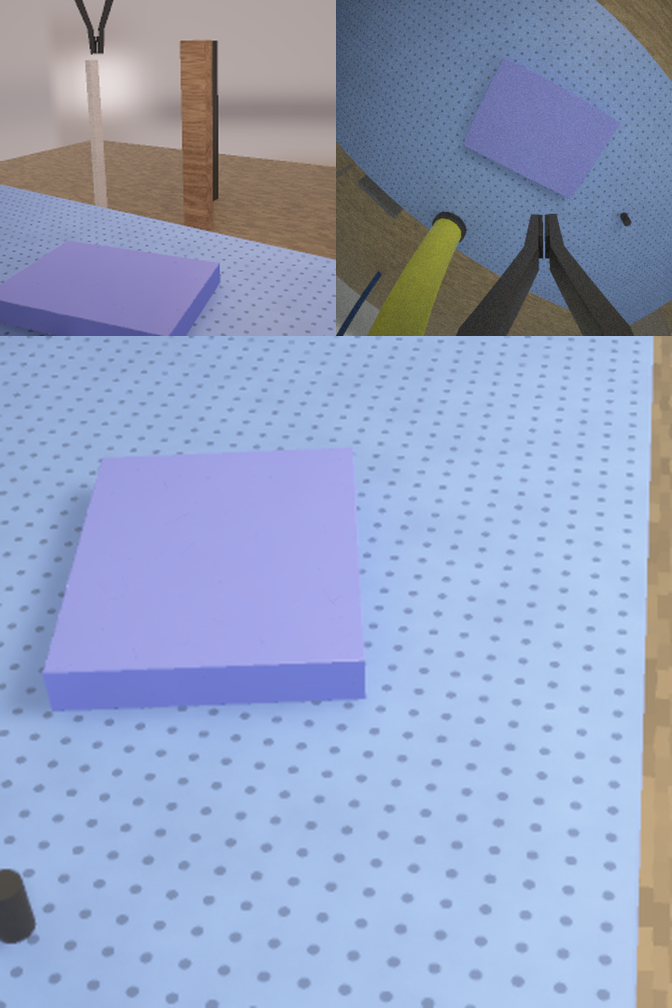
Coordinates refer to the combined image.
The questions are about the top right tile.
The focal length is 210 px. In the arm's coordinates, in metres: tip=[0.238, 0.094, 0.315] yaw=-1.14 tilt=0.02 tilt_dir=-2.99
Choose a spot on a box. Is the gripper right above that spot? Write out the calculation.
Box: at (539, 129)
Spot straight below the gripper: (542, 130)
Error right in the image: about -0.007 m
Error up in the image: about 0.003 m
Image right, in the arm's axes = (cos(yaw), sin(yaw)) = (cos(-1.14), sin(-1.14)) = (0.418, -0.909)
Image up, in the arm's axes = (-sin(yaw), cos(yaw)) = (0.909, 0.418)
Move = error right * image right + error up * image up = -0.007 * (0.418, -0.909) + 0.003 * (0.909, 0.418) = (0.000, 0.008) m
Goal = tip + move = (0.238, 0.094) + (0.000, 0.008) = (0.238, 0.102) m
Length of the move = sqrt(0.000^2 + 0.008^2) = 0.008 m
Lined up (within 0.02 m)? 0.008 < 0.02, so yes
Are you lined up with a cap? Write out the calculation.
Cap: at (625, 219)
Spot straight below the gripper: (542, 130)
Error right in the image: about 0.187 m
Error up in the image: about -0.202 m
Image right, in the arm's axes = (cos(yaw), sin(yaw)) = (cos(-1.14), sin(-1.14)) = (0.418, -0.909)
Image up, in the arm's axes = (-sin(yaw), cos(yaw)) = (0.909, 0.418)
Move = error right * image right + error up * image up = 0.187 * (0.418, -0.909) + (-0.202) * (0.909, 0.418) = (-0.105, -0.254) m
Goal = tip + move = (0.238, 0.094) + (-0.105, -0.254) = (0.133, -0.160) m
Length of the move = sqrt((-0.105)^2 + (-0.254)^2) = 0.275 m
Lined up (within 0.02 m)? 0.275 >= 0.02, so no
